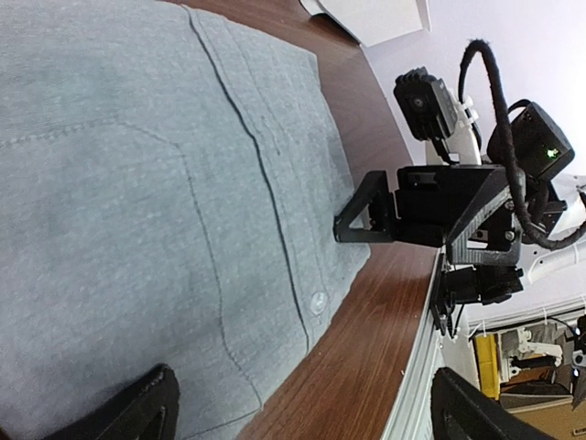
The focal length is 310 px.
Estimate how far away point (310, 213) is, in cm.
21.0
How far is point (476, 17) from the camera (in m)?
0.489
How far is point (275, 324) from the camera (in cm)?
15.7
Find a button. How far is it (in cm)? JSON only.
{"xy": [318, 300], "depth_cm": 19.7}
